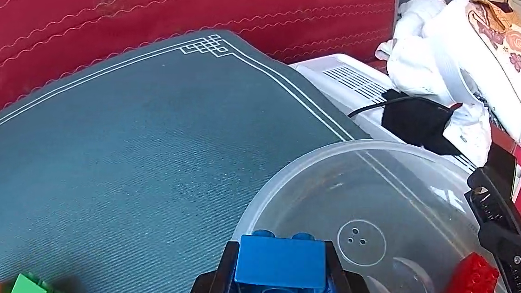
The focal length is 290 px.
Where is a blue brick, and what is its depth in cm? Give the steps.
Pixel: (277, 272)
Endpoints: (236, 268), (325, 273)
Span in the image = √((325 - 236)² + (273 - 268)²) = 89 px
Actual span ≈ 3.1 cm
Depth = focal length · actual span / span in the image = 290 · 3.1 / 89 = 10.1 cm
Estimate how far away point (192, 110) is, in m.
0.291
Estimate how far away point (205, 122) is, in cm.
27.9
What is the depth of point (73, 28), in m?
0.347
